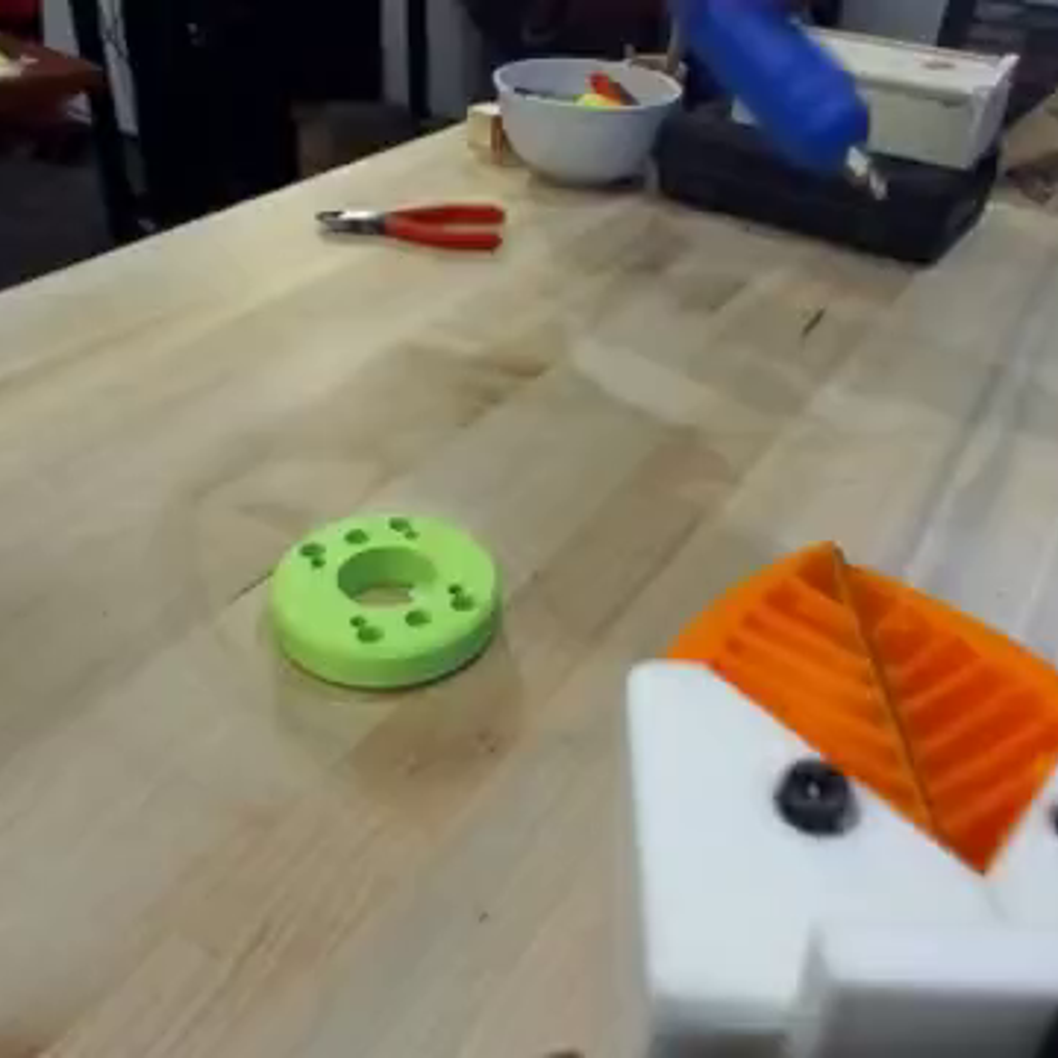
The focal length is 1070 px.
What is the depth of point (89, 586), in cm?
43.5
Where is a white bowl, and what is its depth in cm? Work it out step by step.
Location: (586, 121)
Edge pixels: (504, 121), (662, 121)
Size in pixels = 662 - 504 = 158 px
Real size ≈ 12.5 cm
Depth = focal length · real size / size in pixels = 1070 · 12.5 / 158 = 84.7 cm
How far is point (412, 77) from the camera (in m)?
2.61
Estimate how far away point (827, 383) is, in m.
0.62
